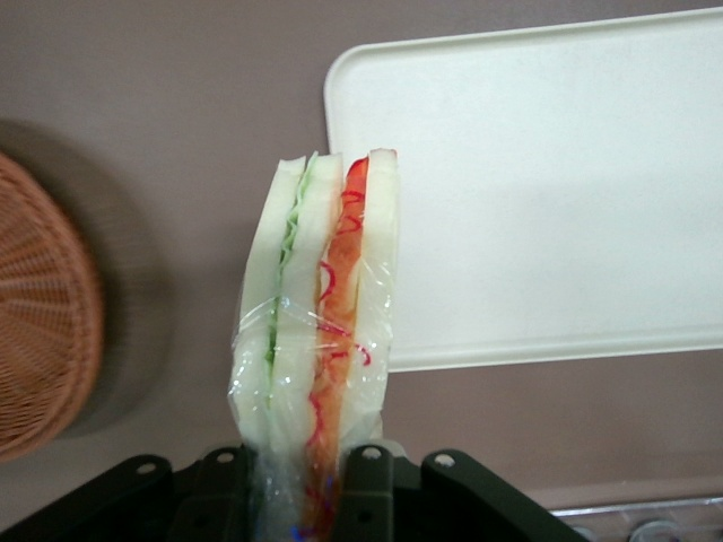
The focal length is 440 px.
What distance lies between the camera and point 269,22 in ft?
1.089

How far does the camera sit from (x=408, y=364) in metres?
0.394

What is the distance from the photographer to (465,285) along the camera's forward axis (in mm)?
378

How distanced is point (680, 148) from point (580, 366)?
0.647 feet

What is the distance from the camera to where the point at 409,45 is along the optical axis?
1.086 ft

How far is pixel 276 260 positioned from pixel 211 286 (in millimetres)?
261

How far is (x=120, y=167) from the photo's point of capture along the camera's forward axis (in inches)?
14.25

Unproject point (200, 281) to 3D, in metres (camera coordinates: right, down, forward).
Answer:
(-0.144, 0.004, 0.385)

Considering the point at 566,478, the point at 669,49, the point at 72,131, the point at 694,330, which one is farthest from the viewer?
the point at 566,478

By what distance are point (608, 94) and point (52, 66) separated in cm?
43.4

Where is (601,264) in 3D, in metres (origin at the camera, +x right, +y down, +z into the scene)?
(0.201, -0.010, 0.369)

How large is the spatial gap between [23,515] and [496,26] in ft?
2.105

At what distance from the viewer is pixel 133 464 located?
109 millimetres

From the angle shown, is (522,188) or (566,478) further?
(566,478)

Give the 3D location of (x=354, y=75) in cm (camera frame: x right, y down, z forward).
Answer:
(-0.8, -15.6, 33.7)

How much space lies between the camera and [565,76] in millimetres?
333

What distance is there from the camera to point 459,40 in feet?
1.079

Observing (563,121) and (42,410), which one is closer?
(563,121)

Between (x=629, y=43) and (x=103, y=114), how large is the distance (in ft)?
1.354

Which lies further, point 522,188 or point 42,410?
point 42,410

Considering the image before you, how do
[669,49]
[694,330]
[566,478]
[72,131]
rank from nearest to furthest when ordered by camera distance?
1. [669,49]
2. [72,131]
3. [694,330]
4. [566,478]

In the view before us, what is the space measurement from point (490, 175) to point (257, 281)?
264mm

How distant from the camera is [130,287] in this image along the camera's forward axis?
387mm
